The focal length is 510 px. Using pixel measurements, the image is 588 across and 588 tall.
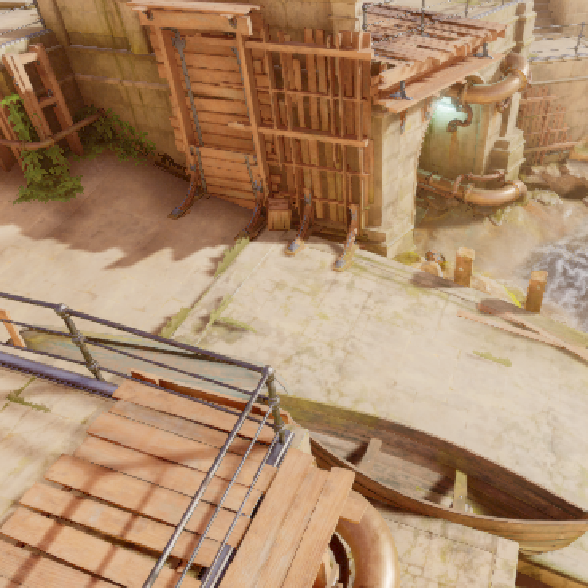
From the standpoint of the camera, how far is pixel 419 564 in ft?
21.8

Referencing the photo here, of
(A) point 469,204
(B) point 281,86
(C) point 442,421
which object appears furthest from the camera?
(A) point 469,204

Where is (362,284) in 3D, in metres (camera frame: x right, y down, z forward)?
(1.69, -0.22, 12.07)

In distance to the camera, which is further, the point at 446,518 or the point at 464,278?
the point at 464,278

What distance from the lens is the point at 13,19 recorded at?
14771 millimetres

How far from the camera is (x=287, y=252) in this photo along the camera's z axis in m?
12.6

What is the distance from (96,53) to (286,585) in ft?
44.4

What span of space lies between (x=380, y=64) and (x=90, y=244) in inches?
308

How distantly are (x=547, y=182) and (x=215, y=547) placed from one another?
60.0ft

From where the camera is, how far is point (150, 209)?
1375 centimetres

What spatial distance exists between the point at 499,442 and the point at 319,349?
400cm

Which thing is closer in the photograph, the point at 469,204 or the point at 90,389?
the point at 90,389

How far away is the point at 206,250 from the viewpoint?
12.7m

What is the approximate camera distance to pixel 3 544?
164 inches

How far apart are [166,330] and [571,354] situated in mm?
8900

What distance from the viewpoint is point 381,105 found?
11.0 meters

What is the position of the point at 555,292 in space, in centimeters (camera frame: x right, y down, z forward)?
(815, -4, 1479)

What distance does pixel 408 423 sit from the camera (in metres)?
9.46

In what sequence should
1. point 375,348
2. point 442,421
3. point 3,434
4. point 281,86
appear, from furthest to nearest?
point 281,86 > point 375,348 > point 442,421 > point 3,434

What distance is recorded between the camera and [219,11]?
10.6 meters

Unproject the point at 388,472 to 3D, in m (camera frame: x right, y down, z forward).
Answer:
(1.66, 3.09, 8.66)

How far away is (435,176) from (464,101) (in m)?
3.40

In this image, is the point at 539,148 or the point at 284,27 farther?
the point at 539,148
